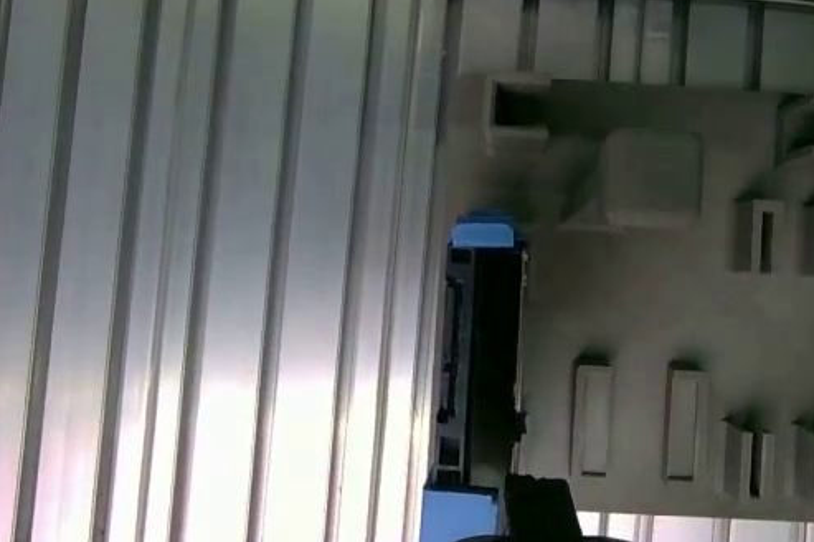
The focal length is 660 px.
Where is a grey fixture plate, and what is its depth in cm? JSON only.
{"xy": [686, 329], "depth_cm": 33.0}
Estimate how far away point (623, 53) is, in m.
0.342
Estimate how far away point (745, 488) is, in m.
0.306
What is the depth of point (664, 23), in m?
0.343
